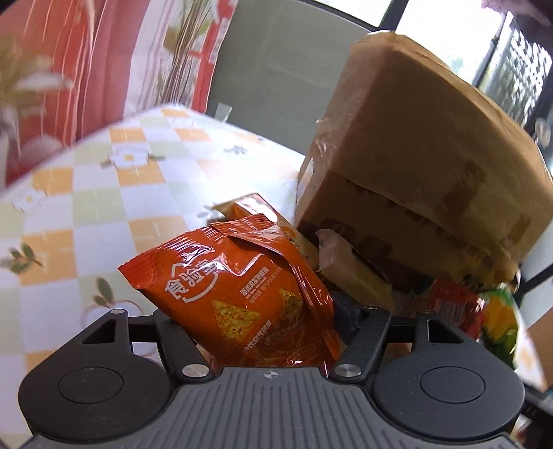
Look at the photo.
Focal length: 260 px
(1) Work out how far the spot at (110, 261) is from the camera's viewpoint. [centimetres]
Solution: Approximately 17.8 cm.
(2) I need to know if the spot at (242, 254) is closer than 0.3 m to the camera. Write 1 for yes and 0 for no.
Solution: 1
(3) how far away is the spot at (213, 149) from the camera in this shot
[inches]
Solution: Depth: 14.7 in.
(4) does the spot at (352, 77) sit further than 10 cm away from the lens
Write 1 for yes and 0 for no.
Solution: 1
